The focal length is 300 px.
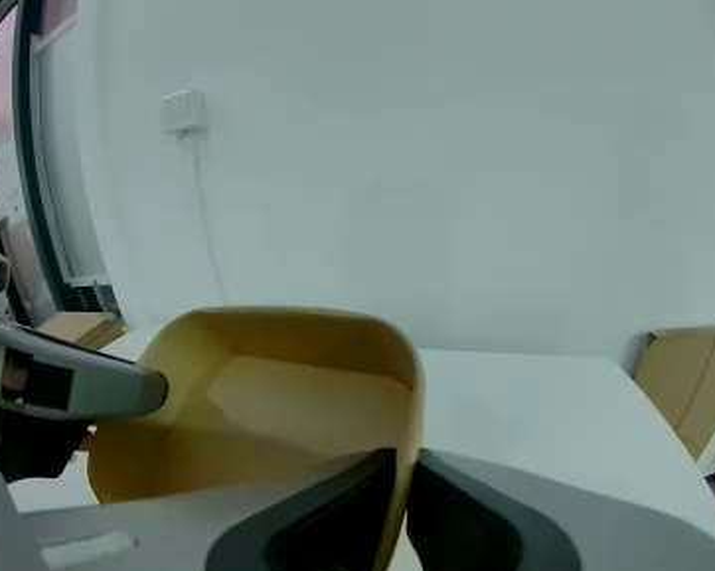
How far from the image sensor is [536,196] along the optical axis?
19.36 inches

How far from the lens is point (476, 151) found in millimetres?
489

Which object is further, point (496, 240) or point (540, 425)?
point (496, 240)

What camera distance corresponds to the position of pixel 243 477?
0.141 m

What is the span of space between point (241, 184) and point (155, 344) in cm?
51.1

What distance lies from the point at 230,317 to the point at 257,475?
3.49 inches

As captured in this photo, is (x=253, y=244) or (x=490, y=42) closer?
(x=490, y=42)

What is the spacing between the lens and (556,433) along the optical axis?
0.976 ft

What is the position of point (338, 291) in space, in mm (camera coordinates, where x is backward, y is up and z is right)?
(-646, -12, -41)

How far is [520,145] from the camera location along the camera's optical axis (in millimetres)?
466

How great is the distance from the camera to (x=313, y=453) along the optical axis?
0.138m

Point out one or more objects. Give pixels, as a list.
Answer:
- cardboard sheet (708, 380)

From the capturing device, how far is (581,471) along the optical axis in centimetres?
23.8

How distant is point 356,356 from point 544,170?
1.745ft

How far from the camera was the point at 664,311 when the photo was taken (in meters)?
0.494

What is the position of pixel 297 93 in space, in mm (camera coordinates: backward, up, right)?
(-515, 354, -121)

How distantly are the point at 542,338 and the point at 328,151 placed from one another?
60.6cm

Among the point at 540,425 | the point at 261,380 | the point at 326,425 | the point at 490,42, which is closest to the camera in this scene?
the point at 326,425
